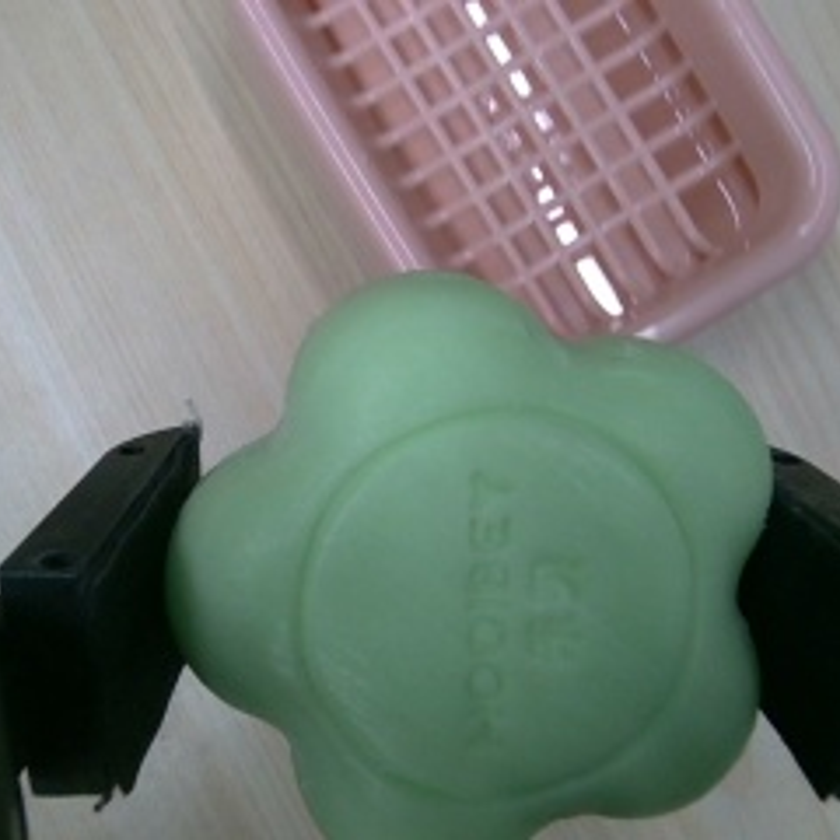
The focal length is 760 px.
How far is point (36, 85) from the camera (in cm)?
17.6
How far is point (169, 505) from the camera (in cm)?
8.2
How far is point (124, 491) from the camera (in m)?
0.078
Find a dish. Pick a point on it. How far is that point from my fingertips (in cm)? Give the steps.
Where the fingertips would meet: at (430, 463), depth ≈ 11.2 cm
Dish: at (610, 145), depth ≈ 16.0 cm
Forward = object depth - fingertip depth = 16.0 - 11.2 = 4.8 cm
Right of the fingertips ≈ 4.2 cm
Down from the fingertips ≈ -6.4 cm
Total distance = sqrt(forward^2 + right^2 + down^2) = sqrt(4.8^2 + 4.2^2 + (-6.4)^2) = 9.0 cm
